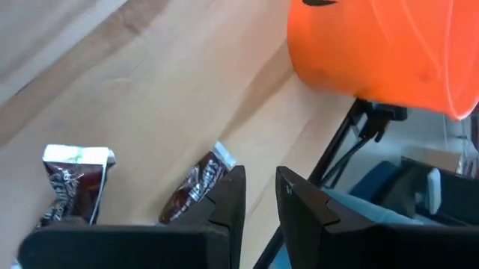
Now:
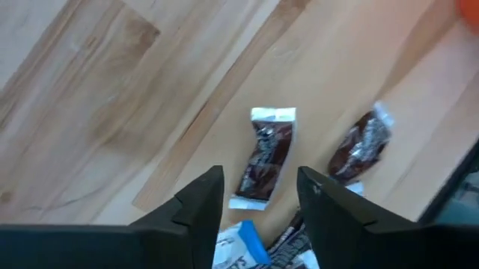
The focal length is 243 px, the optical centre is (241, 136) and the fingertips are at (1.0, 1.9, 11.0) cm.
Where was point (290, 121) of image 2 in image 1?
[101, 164]
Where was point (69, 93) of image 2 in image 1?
out of view
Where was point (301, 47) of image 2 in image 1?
[133, 76]
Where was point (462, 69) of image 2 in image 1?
[298, 114]
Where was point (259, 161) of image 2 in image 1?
[54, 213]
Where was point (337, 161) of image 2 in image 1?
[173, 204]
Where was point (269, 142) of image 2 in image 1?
[67, 190]
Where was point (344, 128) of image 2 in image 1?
[182, 170]
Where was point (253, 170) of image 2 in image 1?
[45, 222]
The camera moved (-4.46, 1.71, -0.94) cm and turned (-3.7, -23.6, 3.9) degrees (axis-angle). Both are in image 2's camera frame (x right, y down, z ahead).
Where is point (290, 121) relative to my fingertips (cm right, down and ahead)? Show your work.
Match in image 1: (101, 164)
Lens distortion: small
With the camera's turn undone = (101, 164) rotated by (3.7, 23.6, -3.9) degrees = (216, 151)
Parallax in x = 216 - 290 = -74 px
Pixels from centre = 216 - 241 = -25 px
Depth = (focal length × move right - pixels from centre × move ahead) / parallax = (243 × (-4.46) - (-25) × (-0.94)) / (-74) = (-1083.78 - 23.5) / (-74) = -1107.28 / (-74) = 15.0 cm
Right of the camera = (x - centre x) × depth / focal length = (290 - 241) × 15.0 / 243 = 3.0 cm
Down from the camera = (y - centre y) × depth / focal length = (121 - 136) × 15.0 / 243 = -0.9 cm
Offset = (right, down, depth) - fingertips = (3.0, -0.9, 15.0) - (1.0, 1.9, 11.0) = (2.0, -2.8, 4.0) cm
Between the fingers? no
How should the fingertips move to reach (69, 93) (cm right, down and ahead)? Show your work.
Match in image 1: out of view, so can't triangulate
Depth ≈ 13.2 cm
Right of the camera = (x - centre x) × depth / focal length = (69 - 241) × 13.2 / 243 = -9.3 cm
Down from the camera = (y - centre y) × depth / focal length = (93 - 136) × 13.2 / 243 = -2.3 cm
Offset = (right, down, depth) - fingertips = (-9.3, -2.3, 13.2) - (1.0, 1.9, 11.0) = (-10.3, -4.2, 2.2) cm
Between the fingers? no
